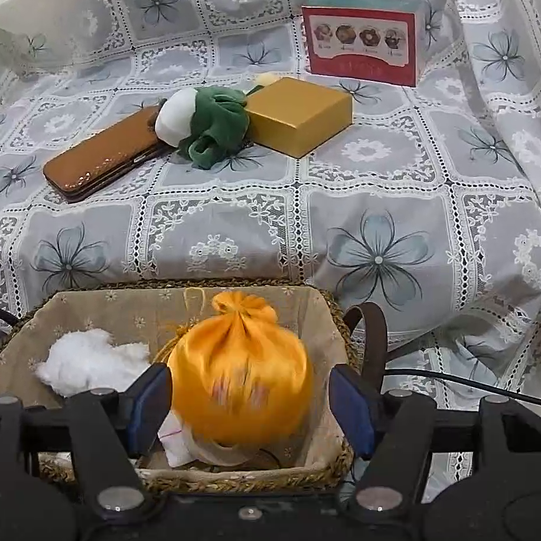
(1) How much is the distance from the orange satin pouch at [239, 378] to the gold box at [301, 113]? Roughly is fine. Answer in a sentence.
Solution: It's about 26cm.
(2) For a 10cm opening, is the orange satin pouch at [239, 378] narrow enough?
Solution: Yes.
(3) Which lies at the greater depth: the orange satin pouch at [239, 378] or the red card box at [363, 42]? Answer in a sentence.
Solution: I think the red card box.
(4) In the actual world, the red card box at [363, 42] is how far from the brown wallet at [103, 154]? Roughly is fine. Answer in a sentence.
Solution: I'd say 32cm.
